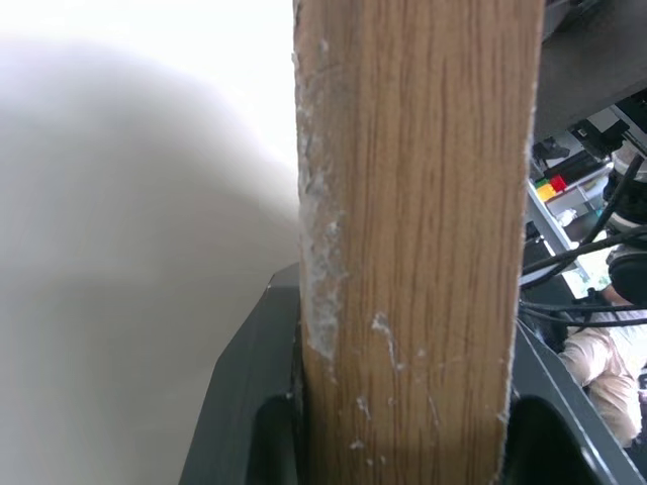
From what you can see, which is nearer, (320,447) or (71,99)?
(320,447)

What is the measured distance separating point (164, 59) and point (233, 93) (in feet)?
0.095

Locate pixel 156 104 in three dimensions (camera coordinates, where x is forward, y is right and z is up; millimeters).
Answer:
(137, -58, 48)

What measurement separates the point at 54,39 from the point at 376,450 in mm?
143

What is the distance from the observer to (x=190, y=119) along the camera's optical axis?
144mm

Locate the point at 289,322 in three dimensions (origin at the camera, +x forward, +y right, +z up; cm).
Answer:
(7.0, -0.6, -1.4)

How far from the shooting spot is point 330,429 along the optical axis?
0.061 metres

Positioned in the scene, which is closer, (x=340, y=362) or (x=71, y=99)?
(x=340, y=362)

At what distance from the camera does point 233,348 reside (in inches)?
2.63

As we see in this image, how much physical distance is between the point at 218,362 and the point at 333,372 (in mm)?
19

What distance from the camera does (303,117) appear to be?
0.197 ft

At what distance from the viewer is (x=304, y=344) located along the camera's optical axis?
0.204 feet

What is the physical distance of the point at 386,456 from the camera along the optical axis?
0.060 meters

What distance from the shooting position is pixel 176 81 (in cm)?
14.7

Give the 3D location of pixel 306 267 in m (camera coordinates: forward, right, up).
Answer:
(0.061, -0.003, -0.004)

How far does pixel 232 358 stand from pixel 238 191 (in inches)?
3.58

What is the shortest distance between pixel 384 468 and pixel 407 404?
1.1 centimetres

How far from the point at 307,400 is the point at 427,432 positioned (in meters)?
0.019

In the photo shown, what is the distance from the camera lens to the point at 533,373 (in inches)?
2.57

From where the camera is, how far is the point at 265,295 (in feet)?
0.256
